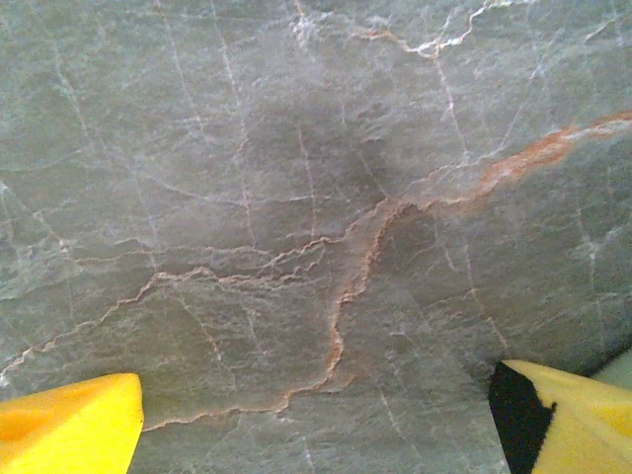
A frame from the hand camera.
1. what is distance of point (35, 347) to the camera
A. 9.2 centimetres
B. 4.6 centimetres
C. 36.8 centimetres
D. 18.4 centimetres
A
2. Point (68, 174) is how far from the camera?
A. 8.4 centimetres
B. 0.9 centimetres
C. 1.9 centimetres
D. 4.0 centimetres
A
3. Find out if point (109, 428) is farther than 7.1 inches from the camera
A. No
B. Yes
A
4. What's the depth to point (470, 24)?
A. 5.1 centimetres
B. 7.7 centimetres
B
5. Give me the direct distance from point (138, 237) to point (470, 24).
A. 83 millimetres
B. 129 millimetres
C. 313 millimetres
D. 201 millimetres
A
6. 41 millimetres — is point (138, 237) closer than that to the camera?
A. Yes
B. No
B
